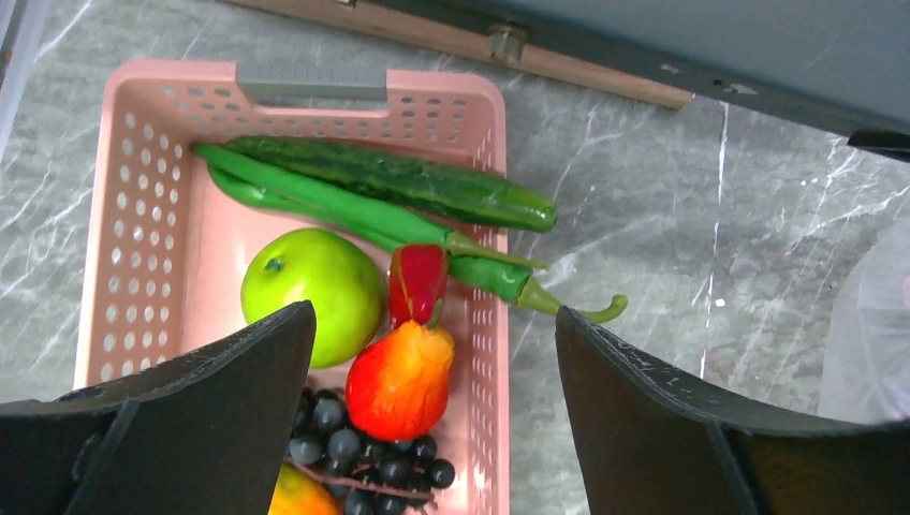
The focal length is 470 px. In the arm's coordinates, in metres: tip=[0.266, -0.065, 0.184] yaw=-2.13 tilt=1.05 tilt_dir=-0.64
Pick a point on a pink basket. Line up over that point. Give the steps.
Pink basket: pixel (112, 247)
Going straight down, the gripper lands at: (419, 321)
Gap right in the picture ≈ -0.158 m
Gap up in the picture ≈ 0.036 m
Picture right, in the arm's axes = (cos(yaw), sin(yaw)) = (cos(-2.13), sin(-2.13)) = (-0.531, -0.848)
Picture up, in the arm's axes = (-sin(yaw), cos(yaw)) = (0.848, -0.531)
Move = gap right × picture right + gap up × picture up = -0.158 × (-0.531, -0.848) + 0.036 × (0.848, -0.531) = (0.114, 0.115) m
New position = tip + move = (0.266, -0.065) + (0.114, 0.115) = (0.380, 0.050) m
Distance to move = √(0.114² + 0.115²) = 0.162 m
Lined up before moving (within 0.02 m)? 0.162 ≥ 0.02, so no
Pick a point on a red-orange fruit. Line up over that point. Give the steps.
Red-orange fruit: pixel (400, 378)
Going straight down, the gripper lands at: (419, 321)
Gap right in the picture ≈ -0.008 m
Gap up in the picture ≈ -0.030 m
Picture right, in the arm's axes = (cos(yaw), sin(yaw)) = (cos(-2.13), sin(-2.13)) = (-0.531, -0.848)
Picture up, in the arm's axes = (-sin(yaw), cos(yaw)) = (0.848, -0.531)
Move = gap right × picture right + gap up × picture up = -0.008 × (-0.531, -0.848) + (-0.030) × (0.848, -0.531) = (-0.021, 0.023) m
New position = tip + move = (0.266, -0.065) + (-0.021, 0.023) = (0.245, -0.042) m
Distance to move = √((-0.021)² + 0.023²) = 0.031 m
Lined up before moving (within 0.02 m)? 0.031 ≥ 0.02, so no
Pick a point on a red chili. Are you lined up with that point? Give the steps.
Red chili: pixel (419, 281)
Going straight down, the gripper lands at: (419, 321)
Gap right in the picture ≈ -0.002 m
Gap up in the picture ≈ 0.018 m
Picture right, in the arm's axes = (cos(yaw), sin(yaw)) = (cos(-2.13), sin(-2.13)) = (-0.531, -0.848)
Picture up, in the arm's axes = (-sin(yaw), cos(yaw)) = (0.848, -0.531)
Move = gap right × picture right + gap up × picture up = -0.002 × (-0.531, -0.848) + 0.018 × (0.848, -0.531) = (0.016, -0.008) m
New position = tip + move = (0.266, -0.065) + (0.016, -0.008) = (0.282, -0.073) m
Distance to move = √(0.016² + (-0.008)²) = 0.018 m
Lined up (within 0.02 m)? 0.018 < 0.02, so yes
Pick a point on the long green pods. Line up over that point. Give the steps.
Long green pods: pixel (355, 209)
Going straight down, the gripper lands at: (419, 321)
Gap right in the picture ≈ -0.035 m
Gap up in the picture ≈ 0.060 m
Picture right, in the arm's axes = (cos(yaw), sin(yaw)) = (cos(-2.13), sin(-2.13)) = (-0.531, -0.848)
Picture up, in the arm's axes = (-sin(yaw), cos(yaw)) = (0.848, -0.531)
Move = gap right × picture right + gap up × picture up = -0.035 × (-0.531, -0.848) + 0.060 × (0.848, -0.531) = (0.069, -0.002) m
New position = tip + move = (0.266, -0.065) + (0.069, -0.002) = (0.335, -0.067) m
Distance to move = √(0.069² + (-0.002)²) = 0.069 m
Lined up before moving (within 0.02 m)? 0.069 ≥ 0.02, so no
